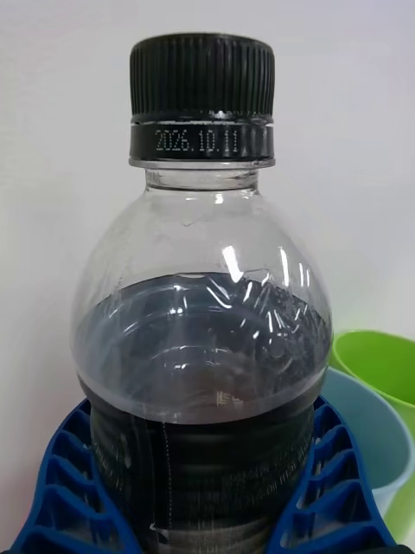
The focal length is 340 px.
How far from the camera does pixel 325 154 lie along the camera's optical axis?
0.311 meters

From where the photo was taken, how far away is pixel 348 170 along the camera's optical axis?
1.079 feet

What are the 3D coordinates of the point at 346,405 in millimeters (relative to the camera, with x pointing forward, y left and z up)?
(356, -148, -134)

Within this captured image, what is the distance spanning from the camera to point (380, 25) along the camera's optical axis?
28.4 cm

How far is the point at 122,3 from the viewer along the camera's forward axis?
22.4cm

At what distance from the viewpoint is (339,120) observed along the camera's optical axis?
30.2 cm

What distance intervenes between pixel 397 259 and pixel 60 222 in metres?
0.427

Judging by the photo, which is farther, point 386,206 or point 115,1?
point 386,206

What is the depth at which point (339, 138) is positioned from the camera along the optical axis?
30.8cm

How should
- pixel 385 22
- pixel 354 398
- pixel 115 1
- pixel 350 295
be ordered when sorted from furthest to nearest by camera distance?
pixel 350 295 → pixel 354 398 → pixel 385 22 → pixel 115 1

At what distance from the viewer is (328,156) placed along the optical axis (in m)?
0.313

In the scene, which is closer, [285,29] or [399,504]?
[285,29]

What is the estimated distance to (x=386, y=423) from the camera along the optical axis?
0.318m

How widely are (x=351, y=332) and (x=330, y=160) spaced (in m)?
0.239

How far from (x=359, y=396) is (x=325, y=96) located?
29.0cm

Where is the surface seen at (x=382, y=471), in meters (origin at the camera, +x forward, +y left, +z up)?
(0.297, -0.156, -0.170)

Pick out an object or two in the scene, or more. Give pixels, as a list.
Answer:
- PET bottle (204, 347)

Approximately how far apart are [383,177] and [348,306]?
0.530 ft
